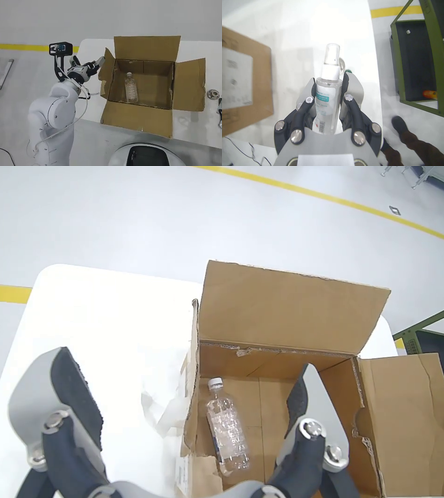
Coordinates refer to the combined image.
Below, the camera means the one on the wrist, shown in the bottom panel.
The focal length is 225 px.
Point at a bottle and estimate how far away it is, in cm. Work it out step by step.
Pixel: (227, 428)
Endpoints: (213, 378), (237, 471)
Size in the image = √((237 - 213)² + (471 - 378)²) = 96 px
Real size ≈ 17.5 cm
Depth = focal length · real size / size in the image = 225 · 17.5 / 96 = 41.0 cm
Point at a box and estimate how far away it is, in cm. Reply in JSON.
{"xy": [286, 325], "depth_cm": 35.3}
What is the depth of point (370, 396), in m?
0.37
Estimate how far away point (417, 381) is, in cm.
35.0
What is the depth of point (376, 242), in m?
1.87
